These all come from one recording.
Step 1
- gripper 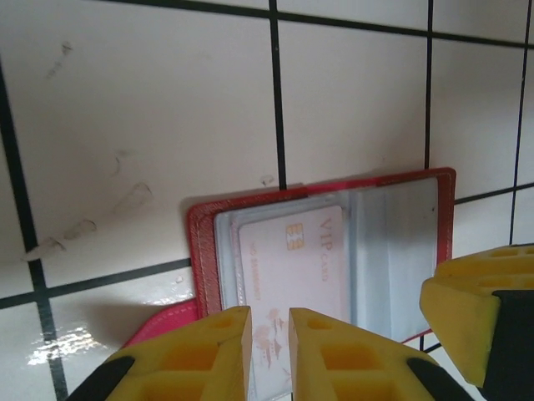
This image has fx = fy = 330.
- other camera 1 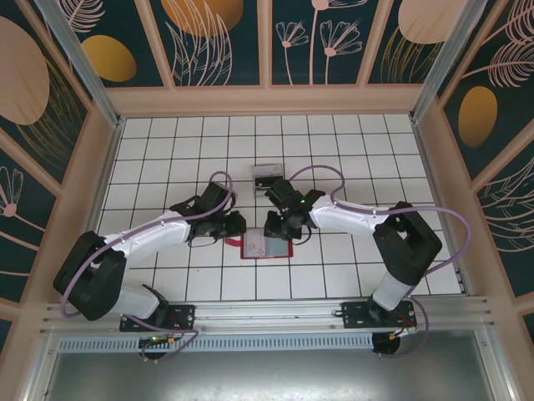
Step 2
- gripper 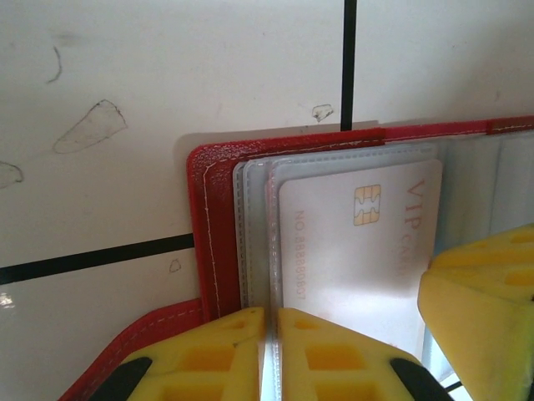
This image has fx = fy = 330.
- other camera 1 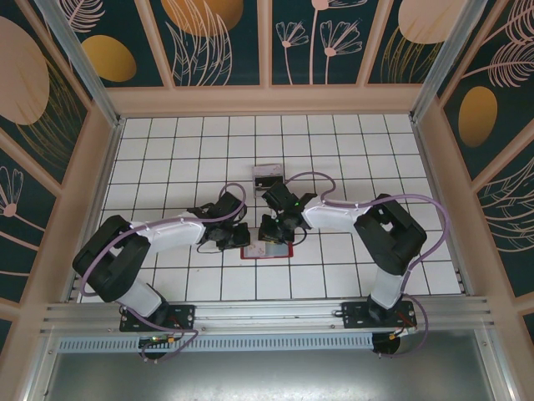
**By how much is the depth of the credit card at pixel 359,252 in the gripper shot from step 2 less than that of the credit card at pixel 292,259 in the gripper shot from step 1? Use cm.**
5.7 centimetres

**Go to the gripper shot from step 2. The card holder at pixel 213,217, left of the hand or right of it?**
left

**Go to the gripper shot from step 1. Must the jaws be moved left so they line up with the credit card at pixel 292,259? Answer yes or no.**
no

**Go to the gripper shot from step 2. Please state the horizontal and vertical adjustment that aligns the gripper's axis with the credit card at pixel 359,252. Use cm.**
2.6 centimetres to the right, 1.7 centimetres up

